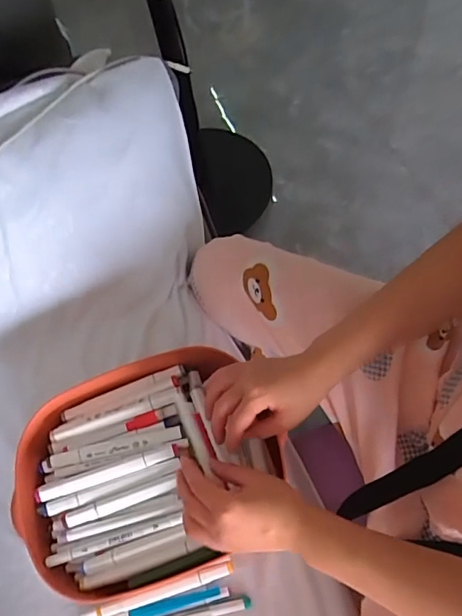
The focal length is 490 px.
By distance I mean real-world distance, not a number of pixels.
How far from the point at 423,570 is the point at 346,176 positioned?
103.2 centimetres

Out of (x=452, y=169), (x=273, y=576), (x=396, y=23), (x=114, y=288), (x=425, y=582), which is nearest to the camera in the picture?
(x=425, y=582)

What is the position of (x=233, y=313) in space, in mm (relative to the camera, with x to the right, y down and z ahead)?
(4, 10, 612)

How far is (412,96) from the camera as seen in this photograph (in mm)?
1301

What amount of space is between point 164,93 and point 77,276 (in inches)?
9.32

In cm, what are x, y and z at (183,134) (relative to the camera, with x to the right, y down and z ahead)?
(-5.6, -20.7, 62.3)

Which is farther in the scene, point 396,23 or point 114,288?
point 396,23

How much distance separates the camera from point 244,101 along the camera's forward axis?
4.429 ft

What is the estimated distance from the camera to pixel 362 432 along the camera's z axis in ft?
1.770

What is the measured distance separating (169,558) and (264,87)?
1.248 meters

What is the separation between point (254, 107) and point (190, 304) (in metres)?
0.837

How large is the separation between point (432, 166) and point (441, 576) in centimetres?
107.4

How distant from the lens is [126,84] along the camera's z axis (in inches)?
22.59

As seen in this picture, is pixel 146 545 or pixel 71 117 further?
pixel 71 117

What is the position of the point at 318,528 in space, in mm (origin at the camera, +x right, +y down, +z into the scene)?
(74, 187, 392)

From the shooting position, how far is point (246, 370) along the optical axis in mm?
482

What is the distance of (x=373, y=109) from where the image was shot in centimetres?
130.6

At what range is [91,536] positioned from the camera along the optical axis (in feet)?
1.608

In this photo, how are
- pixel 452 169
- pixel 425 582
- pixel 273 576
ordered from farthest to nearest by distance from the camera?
1. pixel 452 169
2. pixel 273 576
3. pixel 425 582

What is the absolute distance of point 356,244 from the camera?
1.197 meters

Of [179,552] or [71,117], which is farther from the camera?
[71,117]

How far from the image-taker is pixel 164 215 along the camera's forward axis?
0.642 m

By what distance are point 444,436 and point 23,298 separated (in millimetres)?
506
